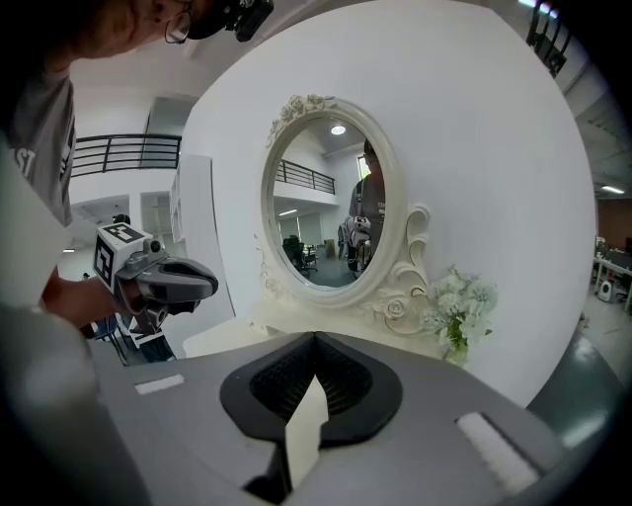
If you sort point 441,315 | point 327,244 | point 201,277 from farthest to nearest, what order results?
1. point 327,244
2. point 441,315
3. point 201,277

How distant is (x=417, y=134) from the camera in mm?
238

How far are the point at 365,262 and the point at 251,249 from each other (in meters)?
0.567

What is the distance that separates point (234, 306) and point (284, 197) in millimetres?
1060

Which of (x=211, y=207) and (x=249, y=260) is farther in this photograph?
(x=211, y=207)

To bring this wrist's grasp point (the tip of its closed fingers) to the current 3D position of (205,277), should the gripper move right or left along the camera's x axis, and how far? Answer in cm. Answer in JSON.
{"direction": "left", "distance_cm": 14.2}

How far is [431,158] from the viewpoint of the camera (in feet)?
0.778

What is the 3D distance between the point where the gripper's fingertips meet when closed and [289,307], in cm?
53.0

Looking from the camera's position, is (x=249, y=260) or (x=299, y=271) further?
(x=249, y=260)

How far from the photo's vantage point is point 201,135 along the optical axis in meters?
1.108

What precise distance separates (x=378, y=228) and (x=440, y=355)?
0.347m

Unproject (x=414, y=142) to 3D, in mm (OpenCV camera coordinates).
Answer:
(211, -245, 246)

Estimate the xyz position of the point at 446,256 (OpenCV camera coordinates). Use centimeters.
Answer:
(27.3, 0.4, 25.7)

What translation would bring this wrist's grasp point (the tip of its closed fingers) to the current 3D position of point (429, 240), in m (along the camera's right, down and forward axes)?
(0.243, -0.083, 0.166)

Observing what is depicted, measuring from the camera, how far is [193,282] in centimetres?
15.1

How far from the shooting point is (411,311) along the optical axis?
0.311 metres

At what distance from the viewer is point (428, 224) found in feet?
0.878

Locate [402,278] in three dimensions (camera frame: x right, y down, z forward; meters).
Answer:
(0.196, 0.055, 0.317)

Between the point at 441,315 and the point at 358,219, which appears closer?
the point at 441,315

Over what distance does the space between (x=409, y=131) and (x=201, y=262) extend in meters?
1.346

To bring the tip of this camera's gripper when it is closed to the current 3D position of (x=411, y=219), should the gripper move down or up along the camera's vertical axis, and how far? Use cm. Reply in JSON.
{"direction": "up", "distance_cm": 12.6}

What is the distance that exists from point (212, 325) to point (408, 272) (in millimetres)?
1410

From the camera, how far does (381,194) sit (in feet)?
1.077

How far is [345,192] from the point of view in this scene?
387 mm

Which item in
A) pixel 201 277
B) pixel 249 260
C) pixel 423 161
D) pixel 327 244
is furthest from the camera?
pixel 249 260

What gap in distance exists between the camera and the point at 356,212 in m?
0.379

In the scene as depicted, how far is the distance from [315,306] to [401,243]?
0.345 meters
